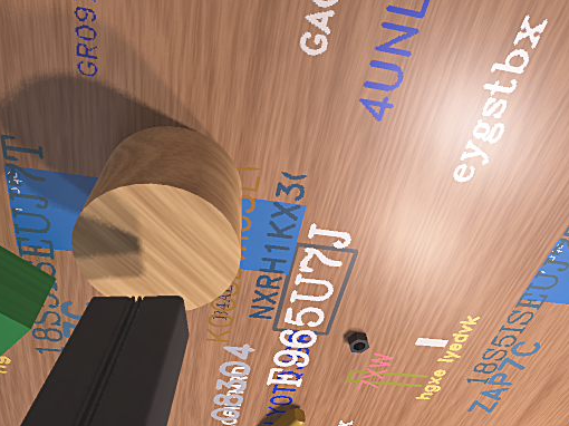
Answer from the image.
Input: Determine the distance from the nut at (358, 342) to the cylinder at (162, 219).
Output: 13.9 cm
Input: From this vantage point, how far off is point (65, 38)?
Output: 14.8 cm
Input: Work out whether the nut at (358, 342) or the cylinder at (162, 219) is the more distant one.
Output: The nut
Input: In this picture, how far from the camera is point (40, 293)?
Output: 18.9 cm
Input: How far off is point (177, 104) from whoever took this picture?
Output: 16.2 cm
